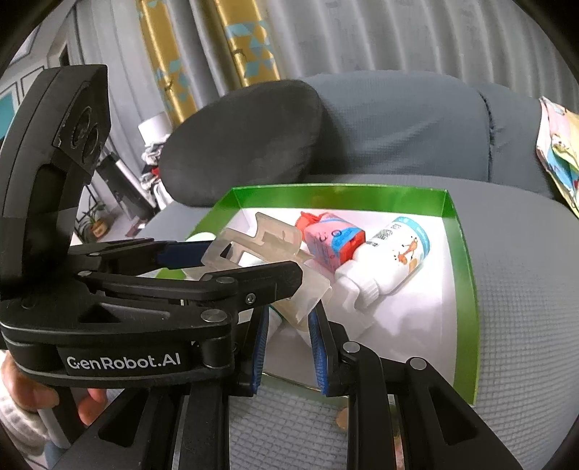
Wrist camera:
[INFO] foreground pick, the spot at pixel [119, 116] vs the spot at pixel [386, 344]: the spot at pixel [386, 344]
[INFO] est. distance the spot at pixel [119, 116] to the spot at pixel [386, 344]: 70.5 in
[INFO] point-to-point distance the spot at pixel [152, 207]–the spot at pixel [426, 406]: 59.4 in
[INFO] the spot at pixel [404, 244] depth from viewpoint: 7.0 in
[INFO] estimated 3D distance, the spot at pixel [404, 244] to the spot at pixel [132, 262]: 8.2 in
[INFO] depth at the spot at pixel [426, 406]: 1.7 in
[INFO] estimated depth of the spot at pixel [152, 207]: 47.8 in
